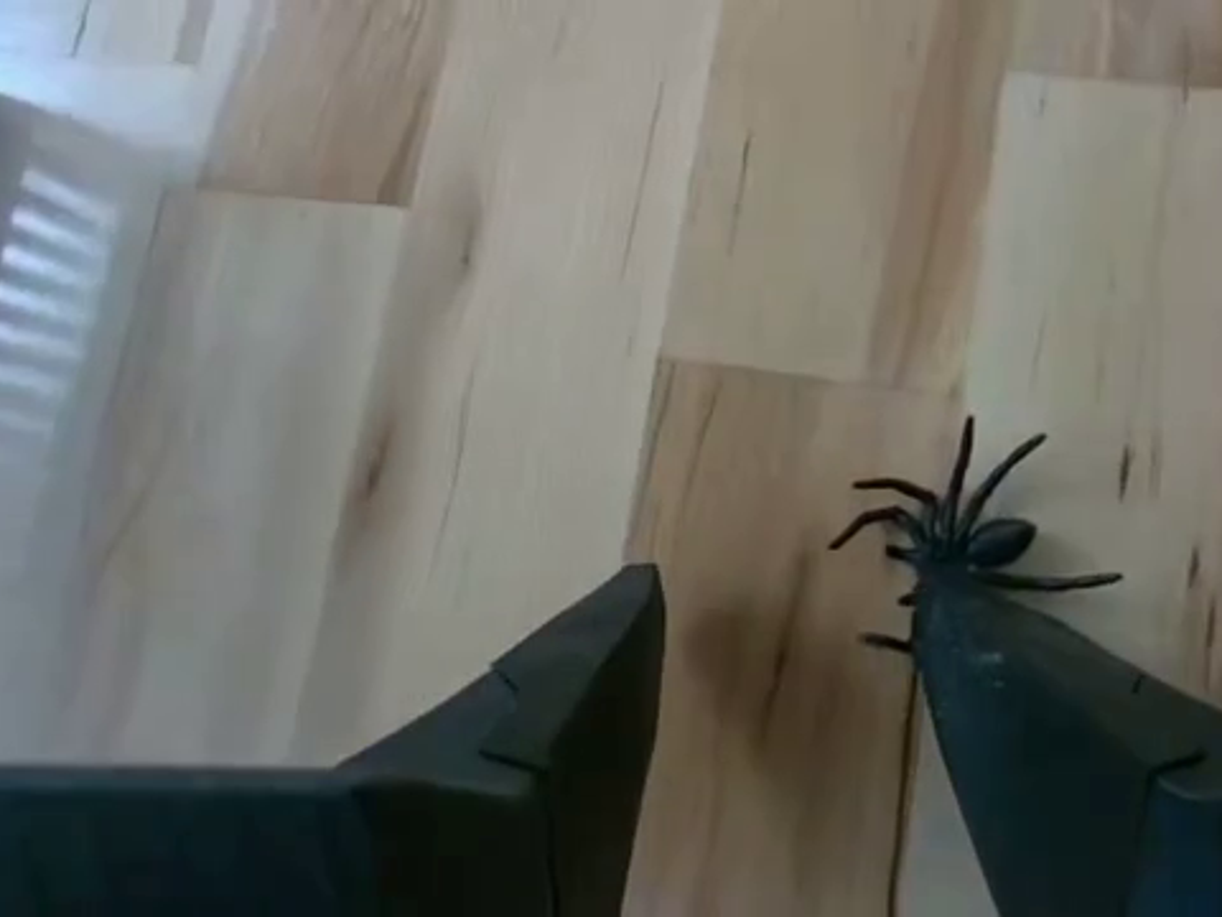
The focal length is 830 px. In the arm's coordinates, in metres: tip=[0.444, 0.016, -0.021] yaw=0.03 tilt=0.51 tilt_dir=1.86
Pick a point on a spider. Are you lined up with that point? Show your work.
Spider: pixel (958, 541)
Spot straight below the gripper: (804, 609)
Error right in the picture ~ 0.018 m
Error up in the picture ~ 0.008 m
Picture right, in the arm's axes = (cos(yaw), sin(yaw)) = (cos(0.03), sin(0.03)) = (1.000, 0.030)
Picture up, in the arm's axes = (-sin(yaw), cos(yaw)) = (-0.030, 1.000)
Move = error right * picture right + error up * picture up = 0.018 * (1.000, 0.030) + 0.008 * (-0.030, 1.000) = (0.018, 0.009) m
New position = tip + move = (0.444, 0.016) + (0.018, 0.009) = (0.462, 0.025) m
Length of the move = sqrt(0.018**2 + 0.009**2) = 0.02012 m
Lined up (within 0.02 m)? 0.02012 >= 0.02, so no
